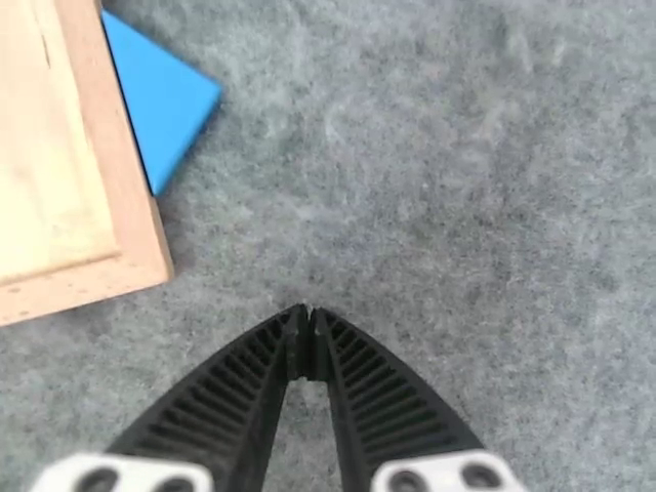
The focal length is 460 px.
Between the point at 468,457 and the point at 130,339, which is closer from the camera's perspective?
the point at 468,457

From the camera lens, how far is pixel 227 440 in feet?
0.270

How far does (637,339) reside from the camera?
156 millimetres

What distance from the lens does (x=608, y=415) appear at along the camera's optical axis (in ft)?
0.505

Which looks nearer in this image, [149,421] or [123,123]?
[149,421]

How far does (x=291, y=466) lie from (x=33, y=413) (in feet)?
0.234

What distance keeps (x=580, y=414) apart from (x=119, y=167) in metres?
0.160

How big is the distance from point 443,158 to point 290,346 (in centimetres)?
7.5

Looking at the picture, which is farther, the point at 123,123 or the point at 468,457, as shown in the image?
the point at 123,123

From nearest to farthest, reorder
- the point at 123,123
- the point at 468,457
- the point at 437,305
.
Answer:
1. the point at 468,457
2. the point at 123,123
3. the point at 437,305

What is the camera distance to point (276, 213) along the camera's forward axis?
0.445ft

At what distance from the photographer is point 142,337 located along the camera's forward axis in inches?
5.09

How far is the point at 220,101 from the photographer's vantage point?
13.4 cm

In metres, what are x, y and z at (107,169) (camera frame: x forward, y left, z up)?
(0.122, 0.057, 0.019)

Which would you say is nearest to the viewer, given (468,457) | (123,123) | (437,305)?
(468,457)

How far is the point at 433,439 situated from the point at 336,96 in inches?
3.83

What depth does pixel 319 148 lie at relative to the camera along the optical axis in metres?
0.138

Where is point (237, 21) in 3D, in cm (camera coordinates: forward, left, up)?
(13.5, 2.5, 6.4)

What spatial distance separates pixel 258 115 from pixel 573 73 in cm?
10.4

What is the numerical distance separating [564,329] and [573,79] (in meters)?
0.082

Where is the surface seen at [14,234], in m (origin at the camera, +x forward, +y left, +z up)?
(0.122, 0.081, 0.002)

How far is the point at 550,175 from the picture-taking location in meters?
0.151

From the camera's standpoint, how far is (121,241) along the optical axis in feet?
0.399
